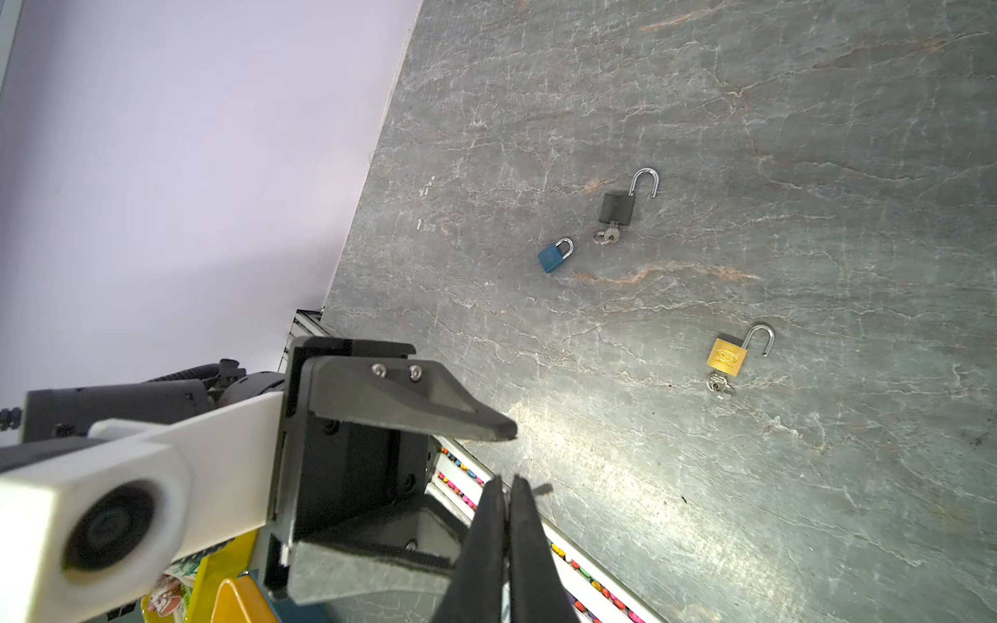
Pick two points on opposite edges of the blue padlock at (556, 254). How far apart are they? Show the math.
Physical span ≈ 4.4 cm
Opposite edges: (541, 264), (574, 244)
Span in pixels = √((574 - 541)² + (264 - 244)²) = 39 px
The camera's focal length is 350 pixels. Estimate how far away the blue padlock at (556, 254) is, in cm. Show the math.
Distance from the camera = focal length × physical span / span in pixels = 350 × 4.4 / 39 = 39.5 cm
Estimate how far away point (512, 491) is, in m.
0.085
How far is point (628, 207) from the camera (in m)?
0.367
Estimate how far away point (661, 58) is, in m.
0.376
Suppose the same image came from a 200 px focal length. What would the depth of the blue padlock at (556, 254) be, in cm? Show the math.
Distance from the camera = focal length × physical span / span in pixels = 200 × 4.4 / 39 = 22.6 cm
